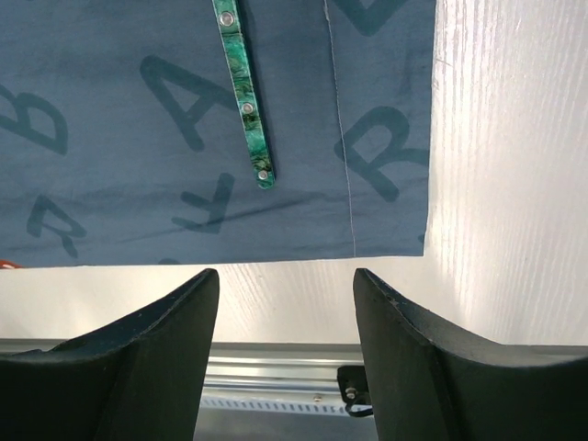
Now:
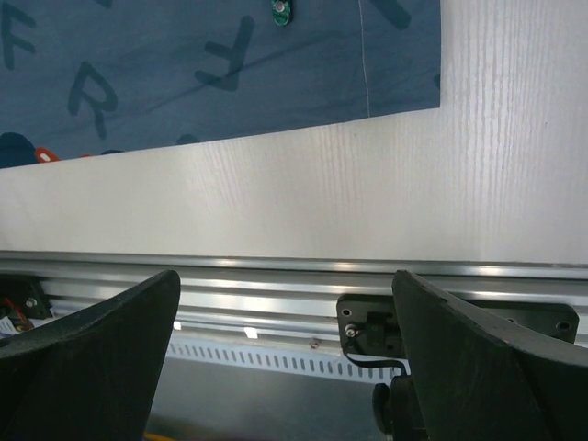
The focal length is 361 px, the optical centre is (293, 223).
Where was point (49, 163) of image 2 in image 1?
[13, 270]
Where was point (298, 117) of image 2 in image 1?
[284, 254]
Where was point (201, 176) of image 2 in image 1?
hidden
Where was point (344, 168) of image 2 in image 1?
[330, 288]
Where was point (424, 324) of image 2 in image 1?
on the gripper
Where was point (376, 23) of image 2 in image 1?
[364, 193]
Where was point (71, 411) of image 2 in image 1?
on the gripper
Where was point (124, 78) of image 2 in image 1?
[91, 214]
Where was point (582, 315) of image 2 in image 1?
hidden
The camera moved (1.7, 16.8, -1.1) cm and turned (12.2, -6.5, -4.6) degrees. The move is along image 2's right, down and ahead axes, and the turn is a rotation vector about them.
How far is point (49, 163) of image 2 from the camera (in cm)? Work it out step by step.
In image 1: (13, 270)
Lens distortion: small
Without the rotation = (13, 270) rotated by (-12.2, 6.5, 4.6) degrees = (58, 324)
Disparity in y = 324 - 163 = 161 px
Pixels from centre = 324 - 223 = 101 px
Depth = (focal length * move down - pixels from centre * move ahead) / disparity = (361 * 16.8 - 101 * (-1.1)) / 161 = (6064.8 - (-111.1)) / 161 = 6175.9 / 161 = 38.4 cm
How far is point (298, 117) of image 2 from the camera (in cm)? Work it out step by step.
In image 1: (284, 254)
Lens distortion: small
Without the rotation = (284, 254) rotated by (-12.2, 6.5, 4.6) degrees = (320, 335)
Disparity in y = 335 - 117 = 218 px
Pixels from centre = 335 - 223 = 112 px
Depth = (focal length * move down - pixels from centre * move ahead) / disparity = (361 * 16.8 - 112 * (-1.1)) / 218 = (6064.8 - (-123.2)) / 218 = 6188 / 218 = 28.4 cm
